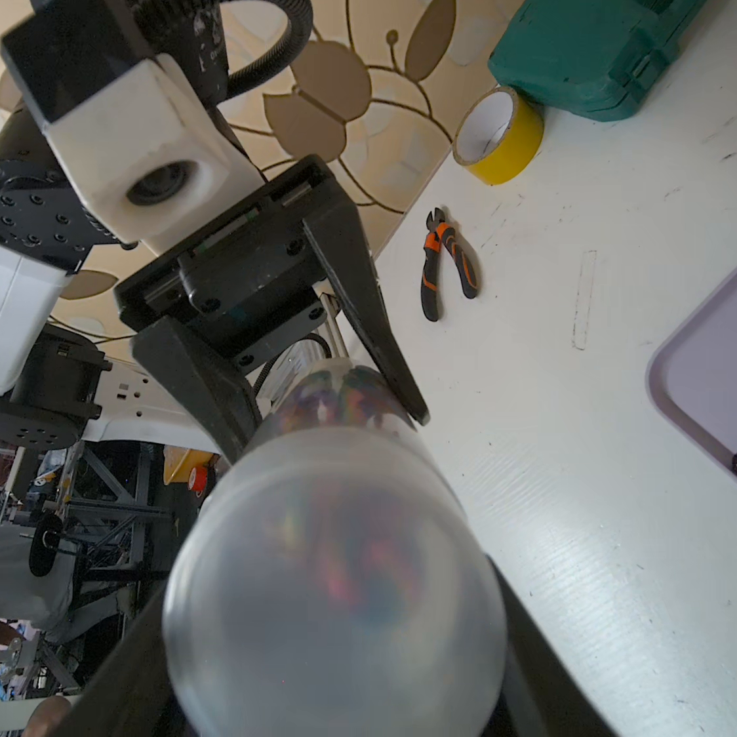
- the lilac tray near <707, 402> approach-axis distance ahead of gripper: 190 millimeters
- the lilac tray near <707, 402> side-to-side offset from the fingertips: 263 millimeters to the right
